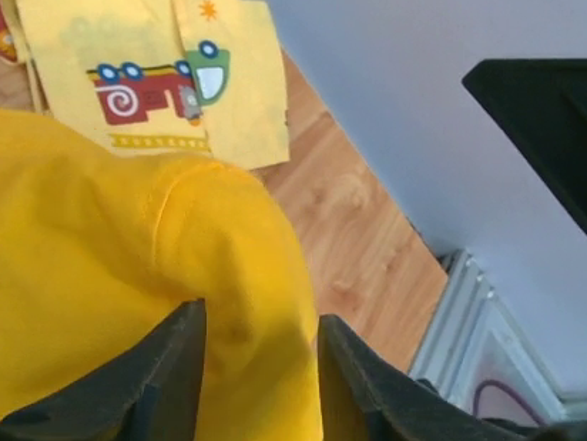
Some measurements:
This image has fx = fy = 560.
**Question:** The gripper must shift which way to line up with the cloth @ (x=141, y=23), left or right?
**Answer:** left

**Question:** if the hand moves 20 centimetres straight ahead, does it still fall short of the cloth @ (x=141, y=23)
True or false?
**Answer:** true

